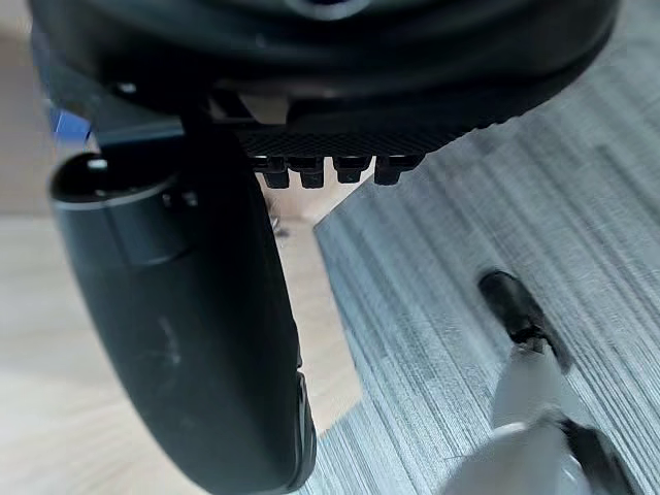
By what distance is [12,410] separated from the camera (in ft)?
0.98

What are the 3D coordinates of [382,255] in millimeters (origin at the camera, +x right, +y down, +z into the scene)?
(104, 10, 699)

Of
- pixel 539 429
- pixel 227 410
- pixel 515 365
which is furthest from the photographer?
pixel 515 365

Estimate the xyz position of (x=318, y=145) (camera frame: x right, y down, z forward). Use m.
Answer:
(-0.004, -0.024, 0.072)

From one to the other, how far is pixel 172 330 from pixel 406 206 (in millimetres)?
645

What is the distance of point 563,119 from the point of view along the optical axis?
0.50 meters

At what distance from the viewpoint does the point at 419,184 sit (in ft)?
2.11

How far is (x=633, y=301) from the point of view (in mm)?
466

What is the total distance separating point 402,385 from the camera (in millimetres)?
685

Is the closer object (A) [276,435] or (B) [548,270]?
(A) [276,435]

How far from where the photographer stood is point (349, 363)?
2.218 ft

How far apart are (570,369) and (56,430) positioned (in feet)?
2.31

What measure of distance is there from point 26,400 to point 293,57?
0.44m

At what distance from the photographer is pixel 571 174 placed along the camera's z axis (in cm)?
50.1

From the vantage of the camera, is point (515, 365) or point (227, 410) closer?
point (227, 410)

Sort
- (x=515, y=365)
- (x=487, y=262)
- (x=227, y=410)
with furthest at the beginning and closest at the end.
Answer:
(x=487, y=262), (x=515, y=365), (x=227, y=410)

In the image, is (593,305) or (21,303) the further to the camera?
(593,305)

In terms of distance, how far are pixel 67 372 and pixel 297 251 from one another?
41.9 centimetres

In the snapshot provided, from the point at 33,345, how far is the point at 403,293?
579 mm

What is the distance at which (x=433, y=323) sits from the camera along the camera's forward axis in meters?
0.64

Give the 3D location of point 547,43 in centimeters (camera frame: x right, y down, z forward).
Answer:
(3.4, -3.3, 4.9)

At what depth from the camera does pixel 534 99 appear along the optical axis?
0.193ft

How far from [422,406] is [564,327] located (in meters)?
0.32
